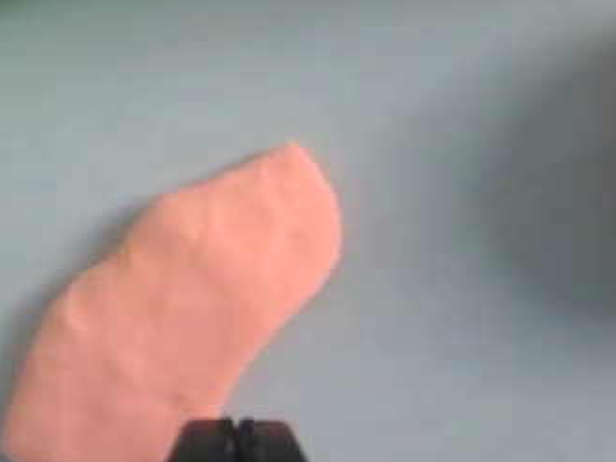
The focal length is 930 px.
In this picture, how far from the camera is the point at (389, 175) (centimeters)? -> 19.8 cm
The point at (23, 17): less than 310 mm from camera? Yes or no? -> Yes
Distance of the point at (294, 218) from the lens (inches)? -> 7.4 in
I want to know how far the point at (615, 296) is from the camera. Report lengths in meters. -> 0.203 m
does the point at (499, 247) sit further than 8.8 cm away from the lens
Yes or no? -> Yes
